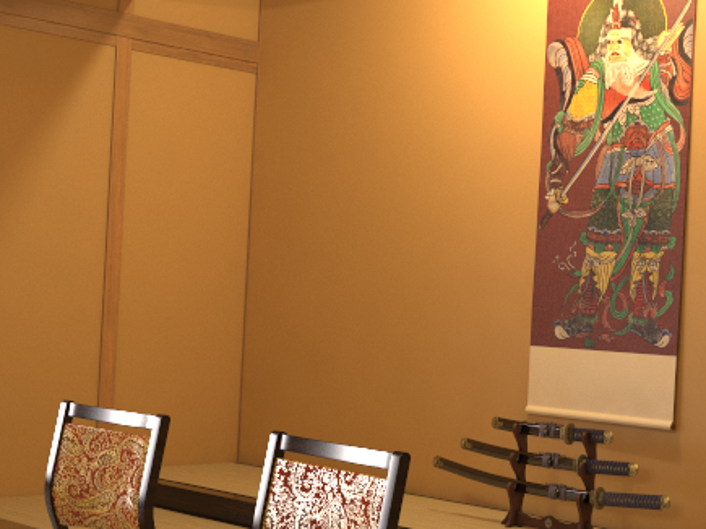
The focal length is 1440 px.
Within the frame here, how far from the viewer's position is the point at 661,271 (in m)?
5.24

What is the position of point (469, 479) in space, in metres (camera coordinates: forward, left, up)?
(5.81, -0.47, -0.86)

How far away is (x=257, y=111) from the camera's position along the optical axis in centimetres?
681

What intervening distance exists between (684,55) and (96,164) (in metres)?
2.49

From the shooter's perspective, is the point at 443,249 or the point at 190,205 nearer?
the point at 443,249

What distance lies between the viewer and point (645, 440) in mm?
5268

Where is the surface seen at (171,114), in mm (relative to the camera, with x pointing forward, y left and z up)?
(6456, 820, 677)

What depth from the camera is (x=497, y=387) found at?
5.74 meters

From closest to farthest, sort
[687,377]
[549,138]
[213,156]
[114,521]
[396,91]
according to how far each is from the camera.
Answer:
[114,521] → [687,377] → [549,138] → [396,91] → [213,156]

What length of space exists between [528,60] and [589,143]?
1.51 ft

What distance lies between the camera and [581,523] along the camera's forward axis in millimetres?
5040

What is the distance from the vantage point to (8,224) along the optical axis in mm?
5849

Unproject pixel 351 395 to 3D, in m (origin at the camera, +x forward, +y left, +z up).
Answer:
(6.29, 0.01, -0.57)

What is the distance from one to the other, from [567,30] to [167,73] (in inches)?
73.0

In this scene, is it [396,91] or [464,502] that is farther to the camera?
[396,91]

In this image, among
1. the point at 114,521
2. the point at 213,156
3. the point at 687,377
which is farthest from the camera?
the point at 213,156

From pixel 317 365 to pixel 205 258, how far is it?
730 millimetres

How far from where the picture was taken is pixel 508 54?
19.0 ft

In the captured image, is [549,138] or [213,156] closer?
[549,138]

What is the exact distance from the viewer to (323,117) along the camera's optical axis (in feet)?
21.3

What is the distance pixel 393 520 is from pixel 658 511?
224cm

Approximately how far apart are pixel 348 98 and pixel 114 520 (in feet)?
9.47

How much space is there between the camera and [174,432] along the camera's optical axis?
21.3ft
